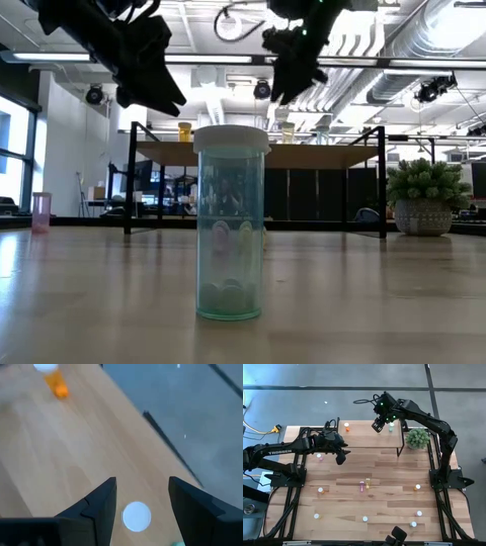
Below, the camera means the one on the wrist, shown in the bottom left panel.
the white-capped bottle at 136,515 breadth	1.0 inches
